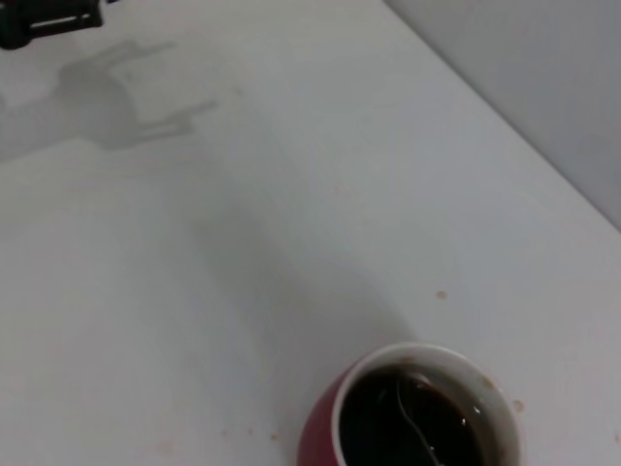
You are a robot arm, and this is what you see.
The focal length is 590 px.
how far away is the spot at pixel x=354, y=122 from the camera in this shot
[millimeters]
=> 445 millimeters, roughly.
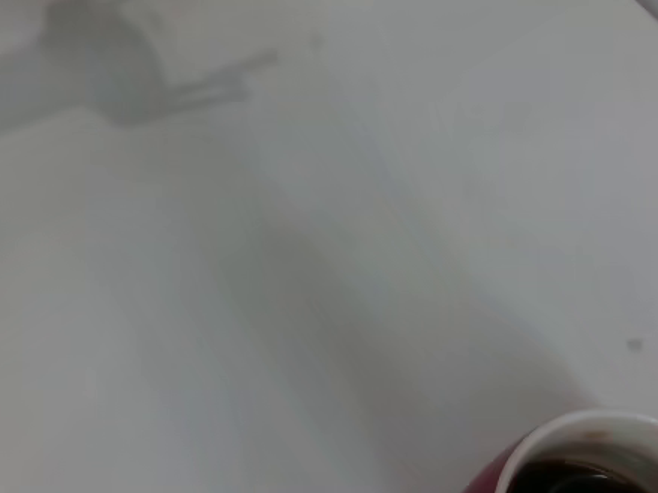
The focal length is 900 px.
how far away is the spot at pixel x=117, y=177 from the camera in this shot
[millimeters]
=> 400 millimeters, roughly.
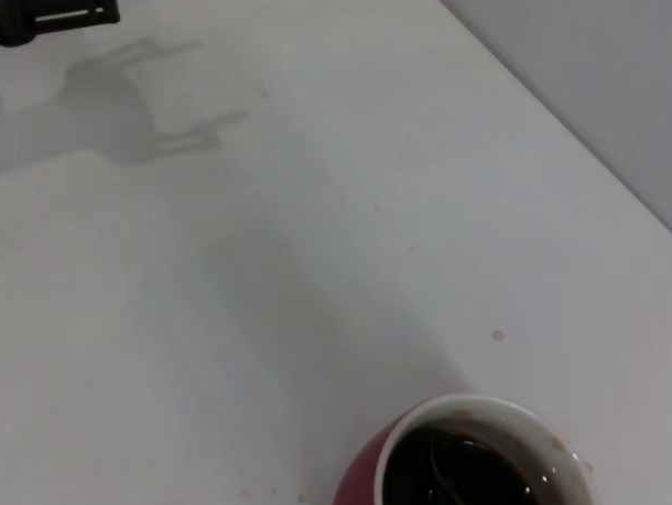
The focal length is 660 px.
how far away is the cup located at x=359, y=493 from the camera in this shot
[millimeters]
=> 246 millimeters, roughly.
